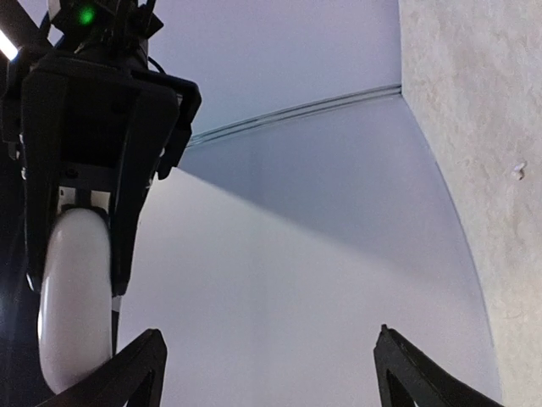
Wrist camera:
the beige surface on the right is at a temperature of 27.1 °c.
Are my fingertips within 5 cm of the spot at pixel [74, 297]? Return a boolean.
false
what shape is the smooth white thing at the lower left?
it's long and rounded, like a capsule.
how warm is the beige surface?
27.1 °c
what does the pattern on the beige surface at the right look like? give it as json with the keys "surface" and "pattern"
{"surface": "beige", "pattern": "mottled"}
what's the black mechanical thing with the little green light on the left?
a robot gripper
